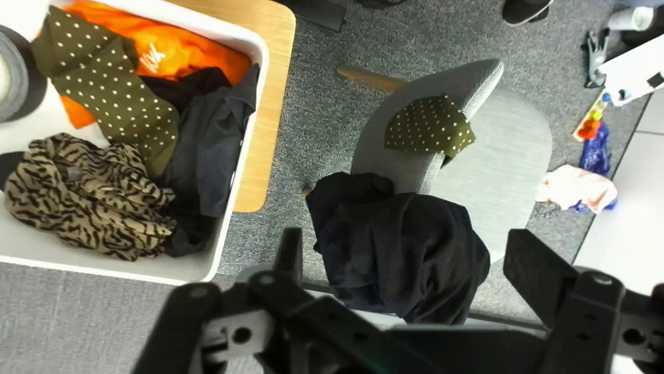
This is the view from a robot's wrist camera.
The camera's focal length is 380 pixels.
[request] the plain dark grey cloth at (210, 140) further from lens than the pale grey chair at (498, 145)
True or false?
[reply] false
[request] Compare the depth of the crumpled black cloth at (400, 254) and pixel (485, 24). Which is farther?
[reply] I think pixel (485, 24).
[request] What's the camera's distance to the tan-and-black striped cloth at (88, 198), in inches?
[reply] It's 17.8 inches away.
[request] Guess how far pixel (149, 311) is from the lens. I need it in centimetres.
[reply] About 130.6 centimetres.
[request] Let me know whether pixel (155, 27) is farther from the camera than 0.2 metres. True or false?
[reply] true
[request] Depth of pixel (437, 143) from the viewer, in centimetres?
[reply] I'd say 49.1 centimetres.
